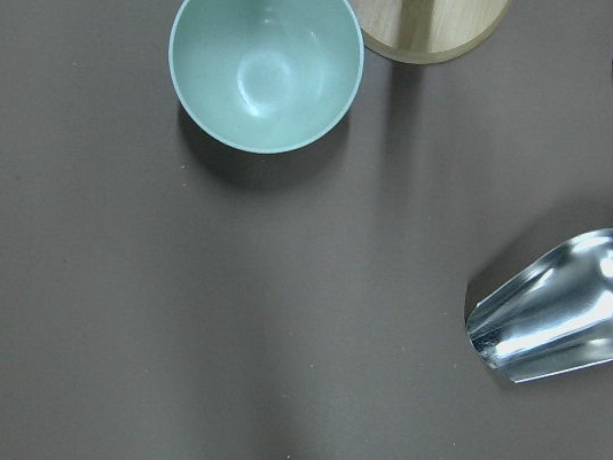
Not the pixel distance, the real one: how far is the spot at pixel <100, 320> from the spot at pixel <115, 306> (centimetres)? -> approximately 1.6 cm
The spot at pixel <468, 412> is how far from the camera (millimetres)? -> approximately 426 mm
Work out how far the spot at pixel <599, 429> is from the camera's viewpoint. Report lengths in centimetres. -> approximately 42.6 cm
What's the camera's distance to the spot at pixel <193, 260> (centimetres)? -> approximately 42.6 cm
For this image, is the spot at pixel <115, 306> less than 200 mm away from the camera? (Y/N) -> N
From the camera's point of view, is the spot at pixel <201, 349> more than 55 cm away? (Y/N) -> N
